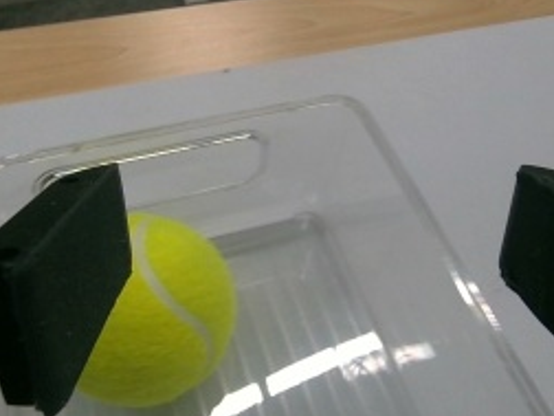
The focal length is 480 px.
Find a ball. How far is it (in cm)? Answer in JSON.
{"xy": [154, 309], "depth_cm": 14.8}
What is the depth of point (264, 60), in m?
0.340
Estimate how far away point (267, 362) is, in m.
0.195
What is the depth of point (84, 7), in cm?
137.6
